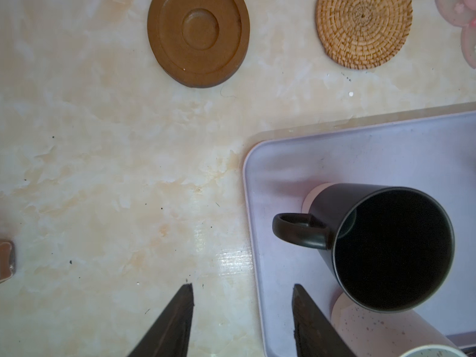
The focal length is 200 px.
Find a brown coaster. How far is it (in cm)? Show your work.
Location: (198, 32)
Endpoints: (150, 43), (247, 43)
Size in pixels = 247 - 150 = 97 px
True size ~ 10.5 cm
Depth = focal length * true size / size in pixels = 200 * 10.5 / 97 = 21.6 cm
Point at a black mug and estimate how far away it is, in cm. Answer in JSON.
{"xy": [400, 267], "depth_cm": 17.1}
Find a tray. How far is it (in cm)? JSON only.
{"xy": [444, 155], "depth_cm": 24.4}
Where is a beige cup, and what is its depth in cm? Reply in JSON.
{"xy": [384, 338], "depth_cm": 17.7}
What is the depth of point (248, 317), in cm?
25.8
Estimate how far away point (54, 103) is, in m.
0.230
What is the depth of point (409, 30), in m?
0.228
